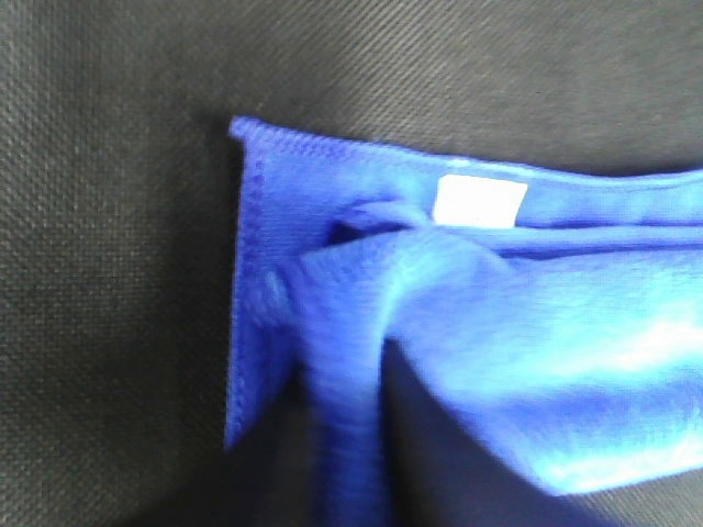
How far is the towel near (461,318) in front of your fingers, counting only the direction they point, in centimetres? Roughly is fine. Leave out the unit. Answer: 2
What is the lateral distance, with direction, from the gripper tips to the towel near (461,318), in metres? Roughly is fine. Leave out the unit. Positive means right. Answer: 0.03
